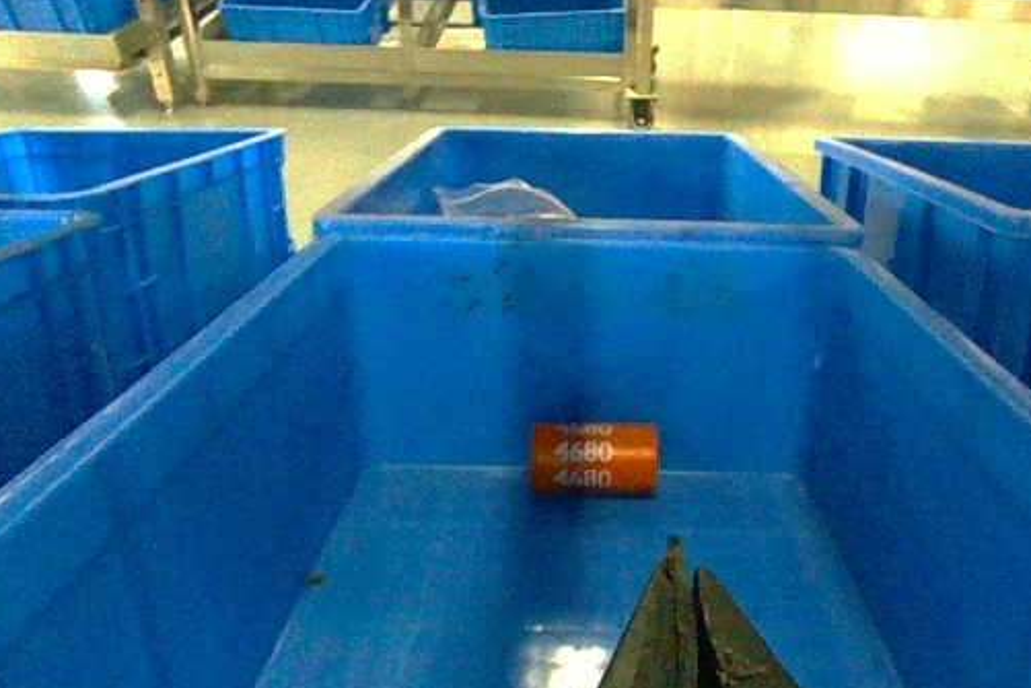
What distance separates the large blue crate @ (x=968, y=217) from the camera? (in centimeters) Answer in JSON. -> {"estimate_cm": 57.2}
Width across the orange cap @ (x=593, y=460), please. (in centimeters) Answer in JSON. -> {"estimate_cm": 4.3}
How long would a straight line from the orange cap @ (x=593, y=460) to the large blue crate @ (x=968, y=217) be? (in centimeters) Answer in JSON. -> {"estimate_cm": 31.7}
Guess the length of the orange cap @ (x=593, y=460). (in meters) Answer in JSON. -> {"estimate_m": 0.077}
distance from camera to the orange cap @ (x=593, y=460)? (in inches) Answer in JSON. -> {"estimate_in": 19.7}
